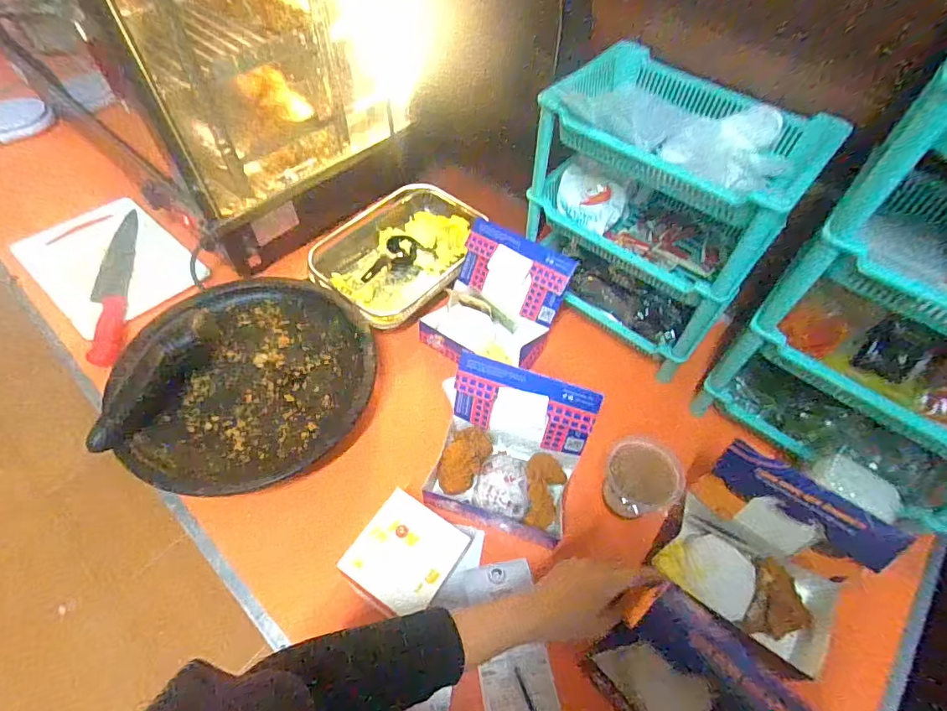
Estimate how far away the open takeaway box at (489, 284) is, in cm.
72.2
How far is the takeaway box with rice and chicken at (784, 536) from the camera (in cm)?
52.4
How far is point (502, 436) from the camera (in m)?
0.51
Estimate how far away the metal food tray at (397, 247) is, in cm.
83.8
